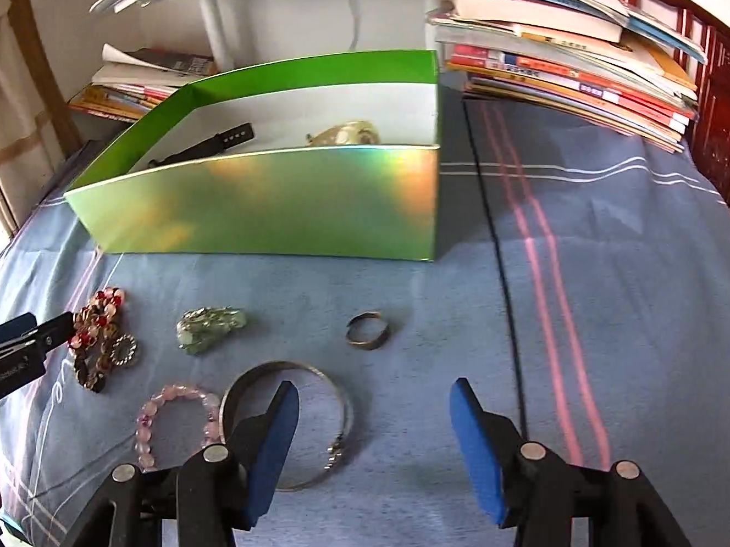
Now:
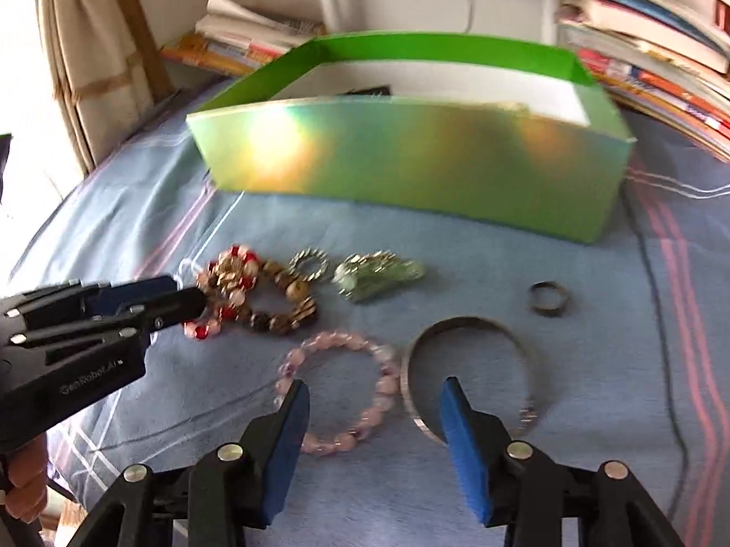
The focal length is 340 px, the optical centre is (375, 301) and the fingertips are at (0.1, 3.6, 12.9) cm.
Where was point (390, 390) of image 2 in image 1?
[213, 435]
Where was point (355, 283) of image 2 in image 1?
[192, 337]
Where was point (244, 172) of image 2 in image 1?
[118, 236]
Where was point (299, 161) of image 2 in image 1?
[152, 224]
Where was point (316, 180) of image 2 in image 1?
[173, 238]
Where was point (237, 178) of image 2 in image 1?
[115, 242]
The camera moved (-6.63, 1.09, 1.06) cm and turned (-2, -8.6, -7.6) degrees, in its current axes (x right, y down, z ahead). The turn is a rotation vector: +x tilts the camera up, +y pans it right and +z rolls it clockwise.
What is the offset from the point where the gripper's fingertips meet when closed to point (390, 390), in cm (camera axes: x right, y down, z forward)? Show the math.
Match in image 1: (213, 435)
Lens distortion: too large to triangulate
Estimated depth ~ 13.9 cm
Right of the camera ~ 0.6 cm
Down from the camera ~ 3.8 cm
Offset = (right, down, depth) - fingertips = (0.6, 3.8, 13.9) - (0.1, 3.6, 12.9) = (0.5, 0.2, 1.0) cm
Between the fingers? maybe
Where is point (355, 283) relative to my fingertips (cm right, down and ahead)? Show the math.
Match in image 1: (192, 337)
Lens distortion: too large to triangulate
Estimated depth ~ 16.7 cm
Right of the camera = (x - centre x) * depth / focal length = (355 - 375) * 16.7 / 340 = -1.0 cm
Down from the camera = (y - centre y) * depth / focal length = (283 - 301) * 16.7 / 340 = -0.9 cm
Offset = (right, down, depth) - fingertips = (-1.0, -0.9, 16.7) - (0.1, 3.6, 12.9) = (-1.1, -4.5, 3.8) cm
Between the fingers? no
